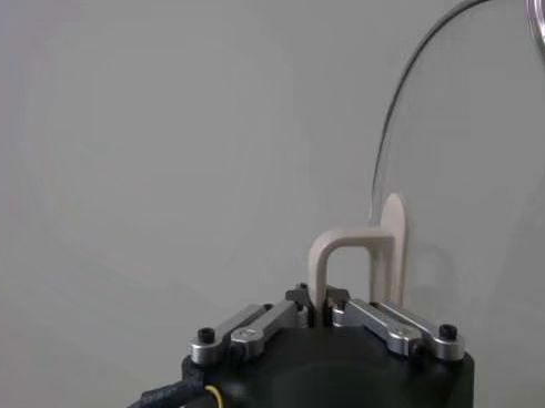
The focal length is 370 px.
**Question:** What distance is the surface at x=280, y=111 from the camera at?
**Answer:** Around 55.1 centimetres.

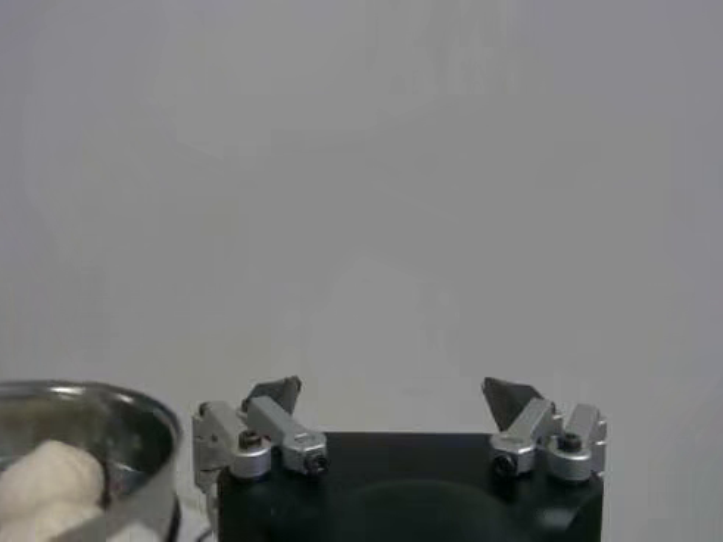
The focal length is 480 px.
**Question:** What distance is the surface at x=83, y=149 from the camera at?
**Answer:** Around 73.1 centimetres.

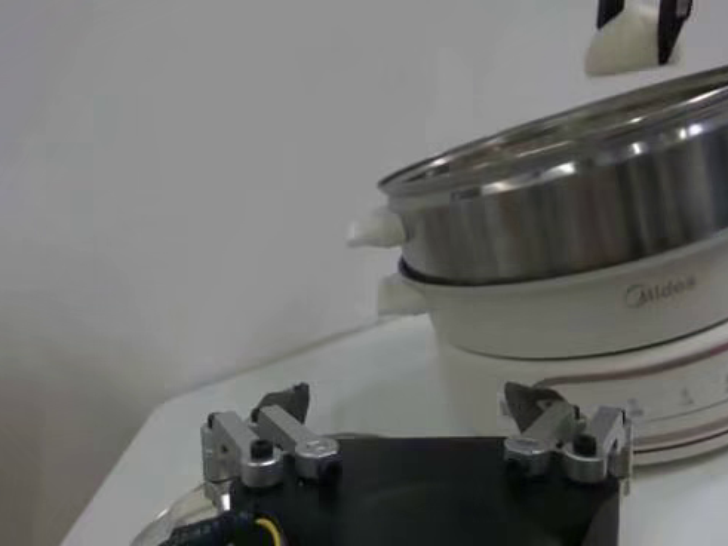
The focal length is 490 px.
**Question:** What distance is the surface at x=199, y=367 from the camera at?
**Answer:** Around 73.7 centimetres.

